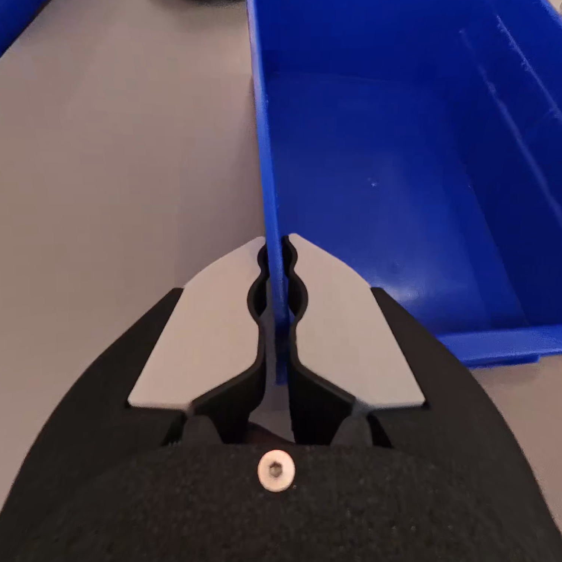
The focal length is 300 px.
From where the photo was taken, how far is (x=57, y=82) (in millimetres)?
243

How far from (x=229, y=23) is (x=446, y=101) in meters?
0.24

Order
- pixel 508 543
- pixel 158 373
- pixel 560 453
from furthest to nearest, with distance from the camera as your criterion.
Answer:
pixel 560 453 → pixel 158 373 → pixel 508 543

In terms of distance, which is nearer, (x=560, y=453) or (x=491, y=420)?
(x=491, y=420)

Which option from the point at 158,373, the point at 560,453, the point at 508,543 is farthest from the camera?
the point at 560,453

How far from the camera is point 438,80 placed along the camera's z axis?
28.3 centimetres

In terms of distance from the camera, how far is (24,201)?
0.20 meters

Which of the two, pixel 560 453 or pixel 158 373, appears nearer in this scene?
pixel 158 373

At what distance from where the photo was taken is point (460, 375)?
2.74 inches

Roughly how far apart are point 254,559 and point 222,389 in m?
0.03

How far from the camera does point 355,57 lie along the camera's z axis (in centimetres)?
27.1

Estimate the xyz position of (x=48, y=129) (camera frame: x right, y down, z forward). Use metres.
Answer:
(-0.182, -0.120, 0.226)

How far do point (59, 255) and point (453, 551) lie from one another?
0.23 meters

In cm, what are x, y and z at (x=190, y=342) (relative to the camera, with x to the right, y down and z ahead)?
(-2.3, 1.5, 7.7)

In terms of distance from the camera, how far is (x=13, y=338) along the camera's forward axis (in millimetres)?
176

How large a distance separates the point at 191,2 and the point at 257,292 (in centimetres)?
37.9

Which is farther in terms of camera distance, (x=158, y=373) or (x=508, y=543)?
(x=158, y=373)

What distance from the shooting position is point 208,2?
308 mm

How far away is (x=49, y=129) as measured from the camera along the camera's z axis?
22.5 centimetres

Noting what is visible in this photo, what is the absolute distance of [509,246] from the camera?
22.7 centimetres

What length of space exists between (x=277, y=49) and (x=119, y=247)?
0.23 metres

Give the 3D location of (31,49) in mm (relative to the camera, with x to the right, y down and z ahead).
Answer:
(-220, -205, 251)
